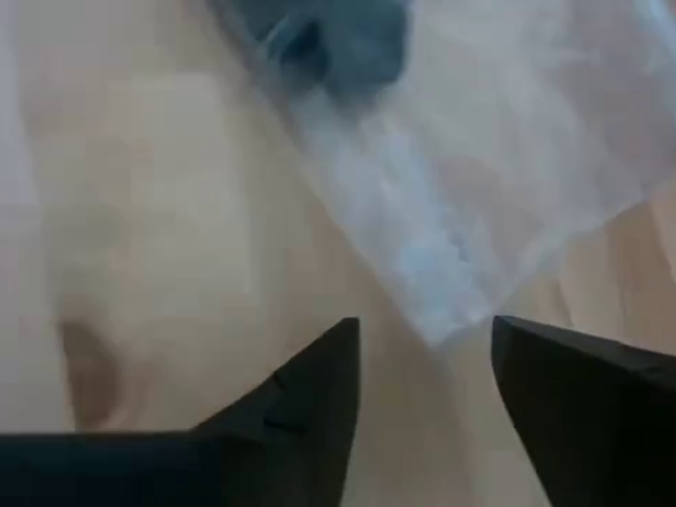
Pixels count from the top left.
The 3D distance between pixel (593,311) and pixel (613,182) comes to 4.6 cm.
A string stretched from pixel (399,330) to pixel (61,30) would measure 11.5 cm.
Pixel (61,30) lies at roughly 12.0 cm from the camera.
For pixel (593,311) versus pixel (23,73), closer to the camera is pixel (23,73).
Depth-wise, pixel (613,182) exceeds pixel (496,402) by 2.2 cm.
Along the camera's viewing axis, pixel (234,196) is 12.0 cm out.
